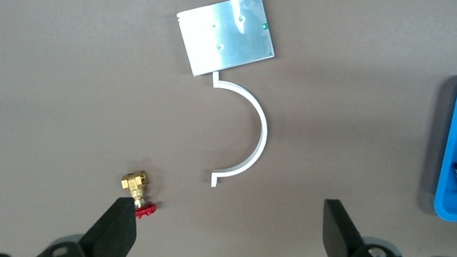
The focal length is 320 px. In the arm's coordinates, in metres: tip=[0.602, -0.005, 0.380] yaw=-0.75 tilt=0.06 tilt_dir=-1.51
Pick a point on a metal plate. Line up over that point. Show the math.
Metal plate: pixel (225, 35)
Where the gripper would land: (233, 103)
Gap right in the image ≈ -0.008 m
Gap up in the image ≈ 0.111 m
Image right, in the arm's axes = (cos(yaw), sin(yaw)) = (cos(-0.75), sin(-0.75)) = (0.732, -0.682)
Image up, in the arm's axes = (-sin(yaw), cos(yaw)) = (0.682, 0.732)
Move = gap right · image right + gap up · image up = -0.008 · (0.732, -0.682) + 0.111 · (0.682, 0.732) = (0.070, 0.087) m
Goal = tip + move = (0.602, -0.005) + (0.070, 0.087) = (0.672, 0.082) m
Length of the move = √(0.070² + 0.087²) = 0.112 m
Lined up to begin with (within 0.02 m)? 0.112 ≥ 0.02, so no
